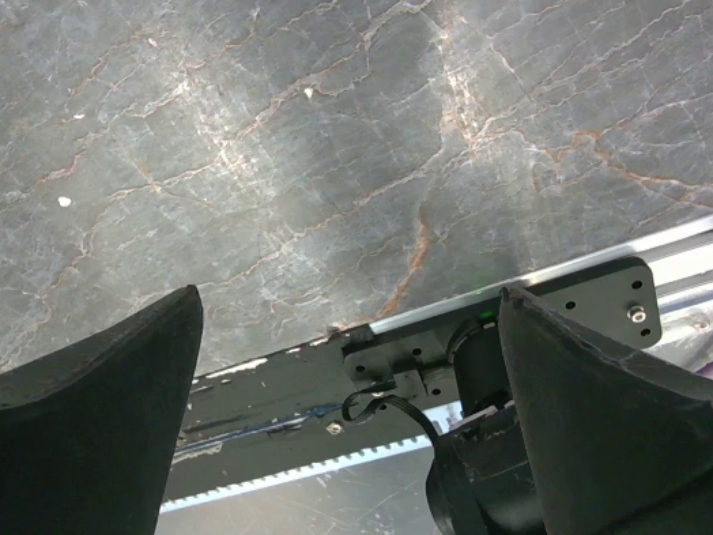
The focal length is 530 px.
| the spot at pixel 351,504 depth estimate | 17.9 inches |
| viewer distance to the spot at pixel 101,222 | 12.2 inches |
| farther of the spot at pixel 75,277 and the spot at pixel 573,466 | The spot at pixel 75,277 |
